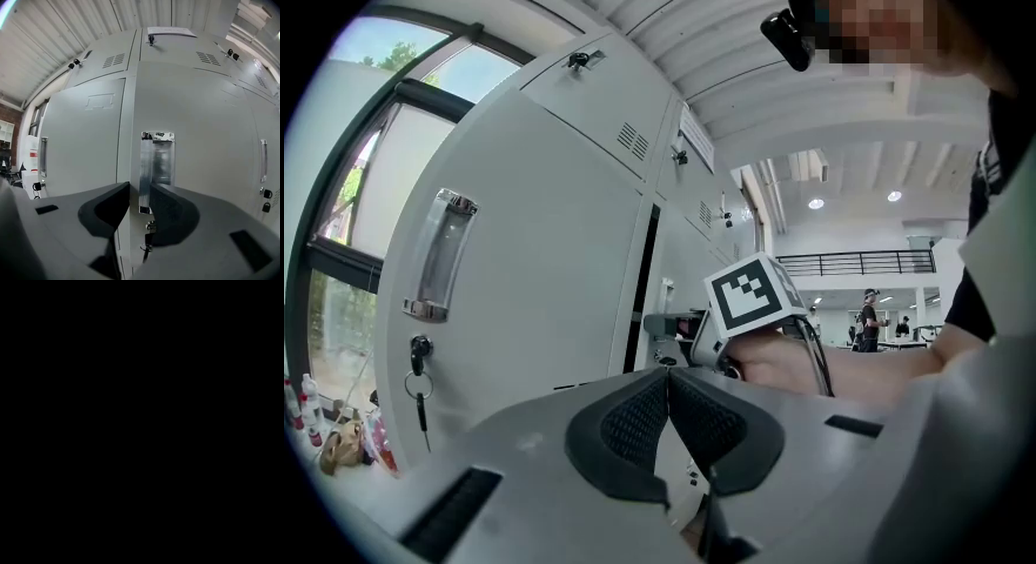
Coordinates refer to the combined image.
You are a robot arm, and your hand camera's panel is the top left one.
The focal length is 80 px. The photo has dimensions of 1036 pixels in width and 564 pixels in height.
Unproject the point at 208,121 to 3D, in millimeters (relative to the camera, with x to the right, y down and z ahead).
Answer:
(125, -34, 127)

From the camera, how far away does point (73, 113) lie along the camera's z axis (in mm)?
166

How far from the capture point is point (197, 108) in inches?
5.20

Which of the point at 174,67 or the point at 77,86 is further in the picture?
the point at 77,86

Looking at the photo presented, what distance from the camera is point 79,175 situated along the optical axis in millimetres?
140

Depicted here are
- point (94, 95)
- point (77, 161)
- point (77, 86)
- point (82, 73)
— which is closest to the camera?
point (77, 161)

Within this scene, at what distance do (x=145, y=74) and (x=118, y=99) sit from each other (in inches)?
3.14

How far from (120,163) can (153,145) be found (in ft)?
0.204

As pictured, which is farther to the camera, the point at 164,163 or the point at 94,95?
the point at 94,95

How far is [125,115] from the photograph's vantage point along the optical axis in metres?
0.151

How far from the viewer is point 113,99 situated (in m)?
0.160

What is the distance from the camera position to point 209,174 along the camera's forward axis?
0.115 m

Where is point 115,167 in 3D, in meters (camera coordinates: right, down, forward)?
(-0.042, 0.047, 0.137)

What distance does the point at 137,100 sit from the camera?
146 mm

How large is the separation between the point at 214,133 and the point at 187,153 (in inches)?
2.70

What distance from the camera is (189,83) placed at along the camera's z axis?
0.139 meters

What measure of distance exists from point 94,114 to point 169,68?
191mm
